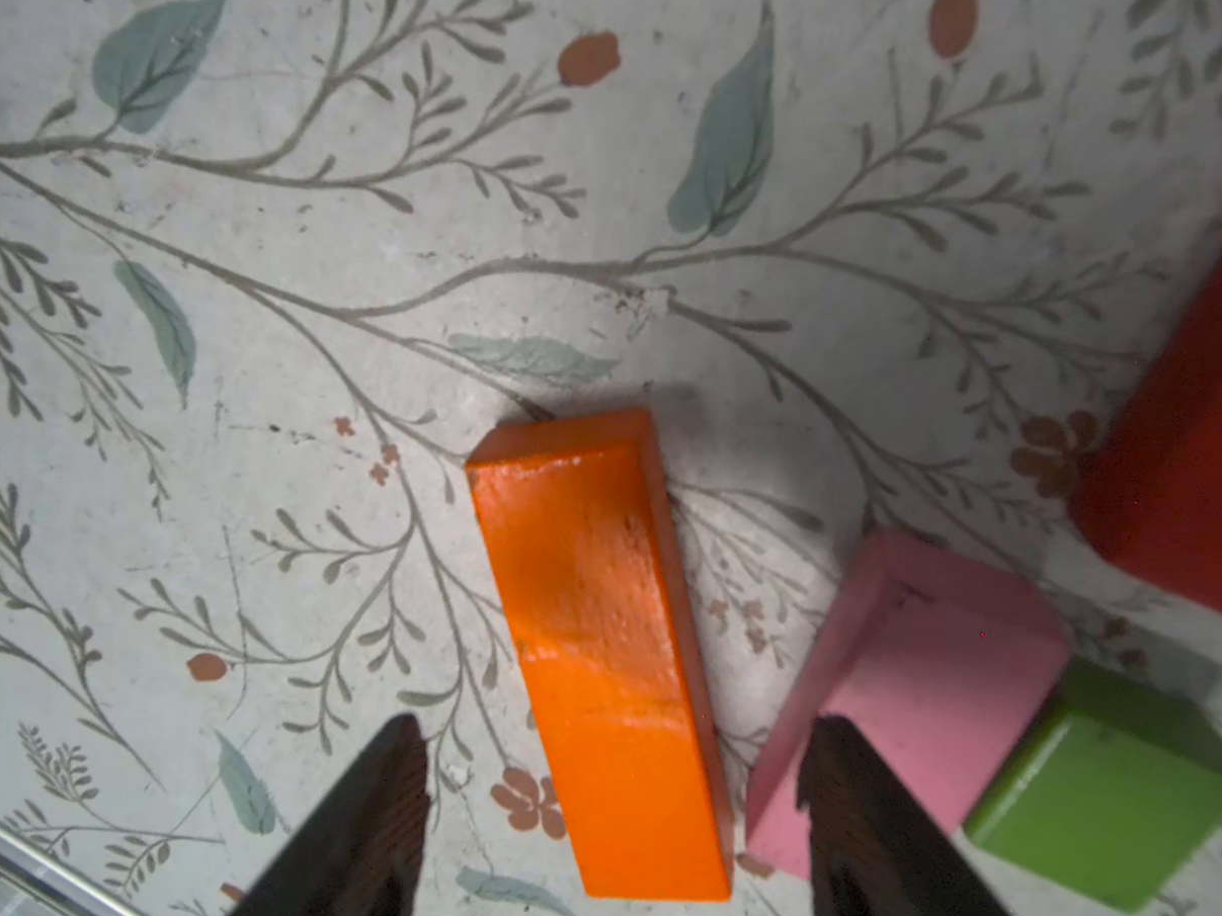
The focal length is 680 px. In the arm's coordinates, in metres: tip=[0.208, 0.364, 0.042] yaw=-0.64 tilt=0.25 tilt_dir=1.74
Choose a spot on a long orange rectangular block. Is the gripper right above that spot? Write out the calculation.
Long orange rectangular block: pixel (591, 601)
Spot straight below the gripper: (650, 660)
Gap right in the image ≈ -0.009 m
Gap up in the image ≈ 0.009 m
Image right, in the arm's axes = (cos(yaw), sin(yaw)) = (cos(-0.64), sin(-0.64)) = (0.802, -0.597)
Image up, in the arm's axes = (-sin(yaw), cos(yaw)) = (0.597, 0.802)
Move = gap right · image right + gap up · image up = -0.009 · (0.802, -0.597) + 0.009 · (0.597, 0.802) = (-0.002, 0.013) m
New position = tip + move = (0.208, 0.364) + (-0.002, 0.013) = (0.206, 0.377) m
Distance to move = √((-0.002)² + 0.013²) = 0.013 m
Lined up (within 0.02 m)? 0.013 < 0.02, so yes
